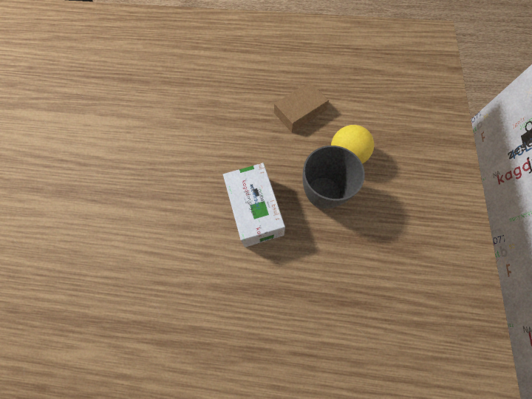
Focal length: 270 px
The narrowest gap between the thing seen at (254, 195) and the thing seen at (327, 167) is 44 mm.
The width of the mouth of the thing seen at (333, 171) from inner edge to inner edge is 79 mm.
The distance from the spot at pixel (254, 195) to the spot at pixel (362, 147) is 178 mm.
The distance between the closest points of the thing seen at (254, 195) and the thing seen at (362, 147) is 115 mm.
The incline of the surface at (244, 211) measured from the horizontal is 0 degrees.
